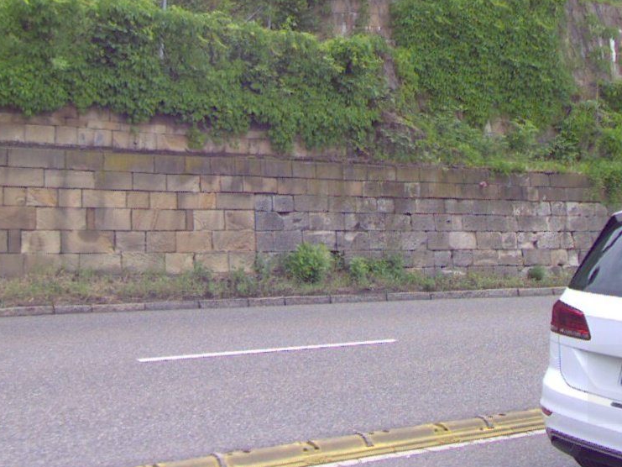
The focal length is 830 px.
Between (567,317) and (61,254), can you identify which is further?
(61,254)

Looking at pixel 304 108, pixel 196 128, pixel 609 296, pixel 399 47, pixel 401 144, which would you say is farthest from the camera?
pixel 399 47

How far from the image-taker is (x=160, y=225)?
1185 cm

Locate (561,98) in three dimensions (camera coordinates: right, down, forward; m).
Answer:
(5.27, -2.78, 18.34)

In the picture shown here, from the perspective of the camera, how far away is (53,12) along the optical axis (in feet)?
35.6

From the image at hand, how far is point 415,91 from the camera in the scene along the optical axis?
17.0 m

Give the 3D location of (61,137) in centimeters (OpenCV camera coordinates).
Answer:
(-355, -131, 1139)

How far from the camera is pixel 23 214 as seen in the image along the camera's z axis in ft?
34.9

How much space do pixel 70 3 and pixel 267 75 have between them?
3.53 meters

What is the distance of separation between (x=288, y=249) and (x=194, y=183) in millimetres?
1810

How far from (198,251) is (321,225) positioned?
89.3 inches

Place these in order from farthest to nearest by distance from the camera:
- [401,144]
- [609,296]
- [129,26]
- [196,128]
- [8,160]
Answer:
[401,144] > [196,128] > [129,26] > [8,160] > [609,296]

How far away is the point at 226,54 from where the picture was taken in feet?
42.7

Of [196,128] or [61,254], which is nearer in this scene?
[61,254]

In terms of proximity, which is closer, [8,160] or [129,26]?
[8,160]

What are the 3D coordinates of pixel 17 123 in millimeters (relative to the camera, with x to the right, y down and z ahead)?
(-4073, -1456, 11023)

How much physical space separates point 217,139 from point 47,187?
303 cm

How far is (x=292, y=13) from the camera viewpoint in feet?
52.4

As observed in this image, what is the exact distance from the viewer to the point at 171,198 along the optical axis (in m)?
12.0

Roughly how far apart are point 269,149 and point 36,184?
13.0 ft

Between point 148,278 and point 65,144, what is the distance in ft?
6.90

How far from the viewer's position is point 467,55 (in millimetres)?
17214

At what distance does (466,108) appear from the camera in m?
17.3
